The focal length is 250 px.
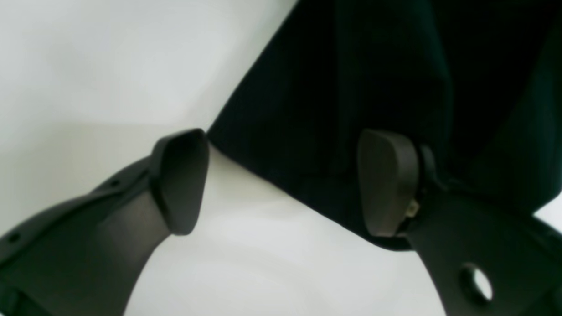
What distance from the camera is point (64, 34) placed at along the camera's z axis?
0.110m

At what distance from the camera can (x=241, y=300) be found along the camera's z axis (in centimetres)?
15.4

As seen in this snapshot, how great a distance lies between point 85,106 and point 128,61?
0.101 feet

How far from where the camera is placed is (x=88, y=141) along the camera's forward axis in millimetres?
124

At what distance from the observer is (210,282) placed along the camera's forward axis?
0.490 feet

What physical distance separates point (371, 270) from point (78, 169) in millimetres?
174

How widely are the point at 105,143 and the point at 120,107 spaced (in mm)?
20

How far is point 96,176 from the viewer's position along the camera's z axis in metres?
0.129

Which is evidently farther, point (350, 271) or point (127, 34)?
point (350, 271)

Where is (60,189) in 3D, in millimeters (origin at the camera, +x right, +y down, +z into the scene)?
(-113, 16, 129)

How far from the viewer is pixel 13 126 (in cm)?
12.0

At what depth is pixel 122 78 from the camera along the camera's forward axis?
0.117 m

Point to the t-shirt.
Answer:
(358, 84)

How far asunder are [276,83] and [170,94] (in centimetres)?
5.3

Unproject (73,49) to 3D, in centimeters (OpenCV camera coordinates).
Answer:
(-9.2, -4.8, 11.2)

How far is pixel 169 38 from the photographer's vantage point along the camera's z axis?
11.3 cm
